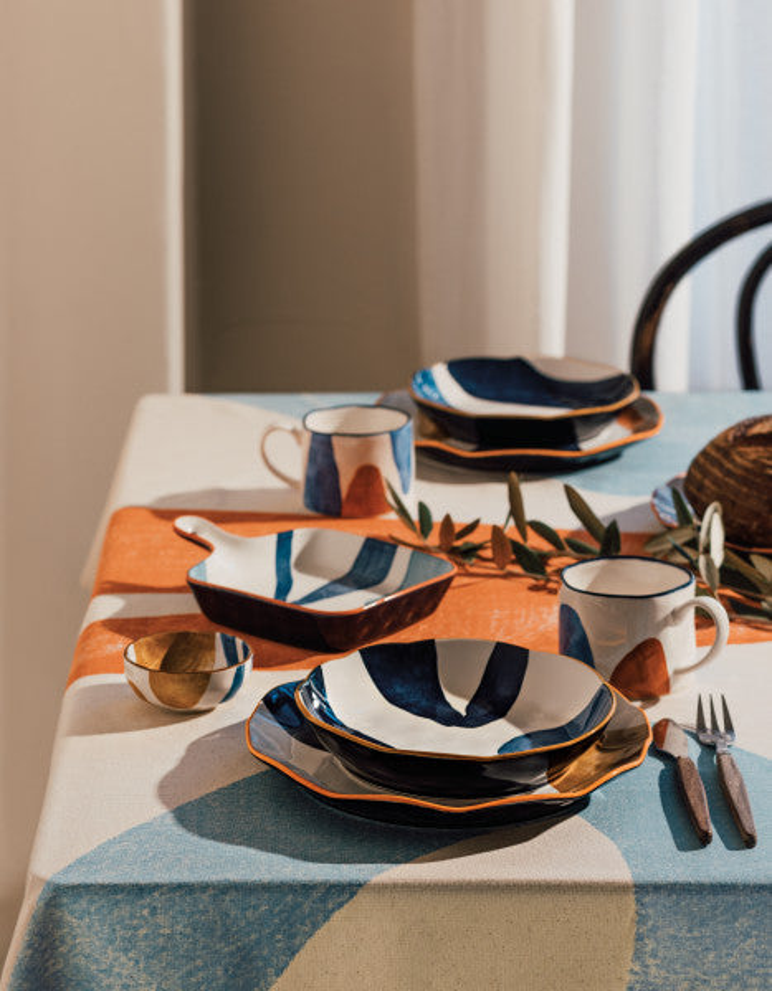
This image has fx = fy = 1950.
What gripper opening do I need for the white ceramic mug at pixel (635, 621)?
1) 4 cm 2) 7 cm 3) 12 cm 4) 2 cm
3
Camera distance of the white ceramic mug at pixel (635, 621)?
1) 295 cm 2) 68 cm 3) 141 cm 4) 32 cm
3
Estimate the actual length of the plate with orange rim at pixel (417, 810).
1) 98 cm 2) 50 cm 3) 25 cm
3
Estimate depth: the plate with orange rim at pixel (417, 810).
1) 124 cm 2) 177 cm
1
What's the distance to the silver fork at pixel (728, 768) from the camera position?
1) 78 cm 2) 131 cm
2
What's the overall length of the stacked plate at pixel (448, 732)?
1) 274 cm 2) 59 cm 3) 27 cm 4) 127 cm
3
